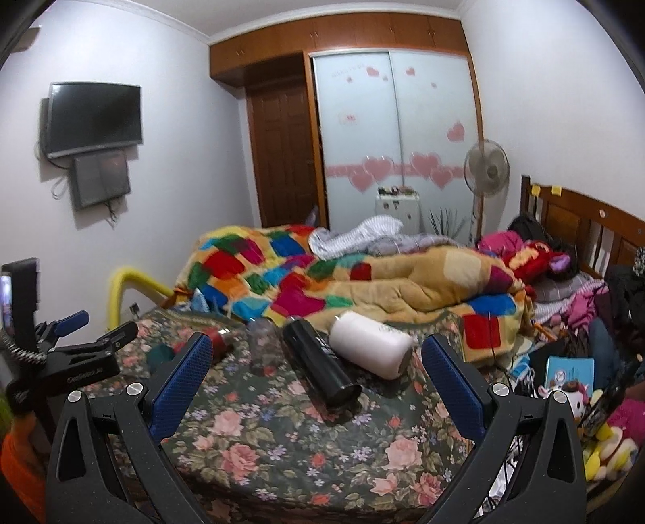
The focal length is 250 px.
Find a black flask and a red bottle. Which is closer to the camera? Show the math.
Black flask: at (321, 365), depth ≈ 36.7 cm
Red bottle: at (218, 341), depth ≈ 47.0 cm
Compare the depths: 36.7 < 47.0
Closer to the camera: black flask
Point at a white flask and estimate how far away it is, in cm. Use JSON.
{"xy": [368, 343], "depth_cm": 38.0}
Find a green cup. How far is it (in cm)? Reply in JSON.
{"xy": [161, 355], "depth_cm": 40.1}
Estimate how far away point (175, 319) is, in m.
0.794
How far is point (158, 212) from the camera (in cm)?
152.8
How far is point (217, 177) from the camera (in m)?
2.306
